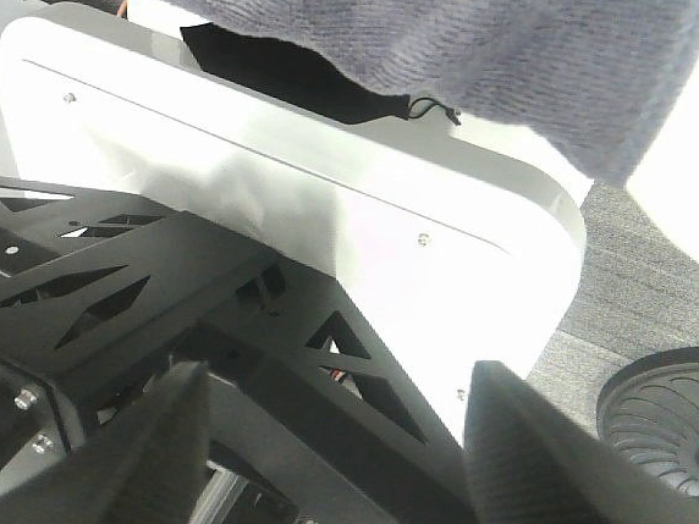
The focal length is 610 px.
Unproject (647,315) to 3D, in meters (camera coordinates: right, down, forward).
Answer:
(0.540, 0.097, 1.134)

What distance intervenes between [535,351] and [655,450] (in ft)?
3.294

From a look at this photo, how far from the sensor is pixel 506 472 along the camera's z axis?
100 mm

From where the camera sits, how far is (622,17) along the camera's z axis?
0.114 m

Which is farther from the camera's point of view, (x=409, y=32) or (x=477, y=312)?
(x=477, y=312)

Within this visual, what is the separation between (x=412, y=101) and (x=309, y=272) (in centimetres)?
15.2

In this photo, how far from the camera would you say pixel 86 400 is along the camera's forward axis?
258 mm

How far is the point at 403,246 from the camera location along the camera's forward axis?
0.420 m

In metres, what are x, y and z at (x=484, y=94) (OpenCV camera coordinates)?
(0.029, -0.036, 0.133)

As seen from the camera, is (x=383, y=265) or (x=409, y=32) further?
(x=383, y=265)

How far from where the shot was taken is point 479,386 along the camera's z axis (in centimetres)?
11.2

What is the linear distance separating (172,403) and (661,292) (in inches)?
45.30

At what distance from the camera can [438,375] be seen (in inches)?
19.04

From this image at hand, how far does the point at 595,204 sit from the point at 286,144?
76.9 centimetres

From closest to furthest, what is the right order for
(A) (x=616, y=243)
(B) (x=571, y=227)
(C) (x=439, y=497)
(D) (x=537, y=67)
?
1. (D) (x=537, y=67)
2. (C) (x=439, y=497)
3. (B) (x=571, y=227)
4. (A) (x=616, y=243)

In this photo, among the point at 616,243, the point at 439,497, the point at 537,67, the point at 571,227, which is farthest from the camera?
the point at 616,243

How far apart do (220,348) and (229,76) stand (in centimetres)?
20.9

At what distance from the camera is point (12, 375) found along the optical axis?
0.837ft

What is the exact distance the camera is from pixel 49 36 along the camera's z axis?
1.459 feet

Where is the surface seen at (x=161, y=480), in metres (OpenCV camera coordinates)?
(-0.028, 0.033, 0.092)

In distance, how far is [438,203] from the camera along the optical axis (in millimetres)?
395

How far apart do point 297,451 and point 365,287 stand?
178 mm

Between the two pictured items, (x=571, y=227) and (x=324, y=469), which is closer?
(x=324, y=469)
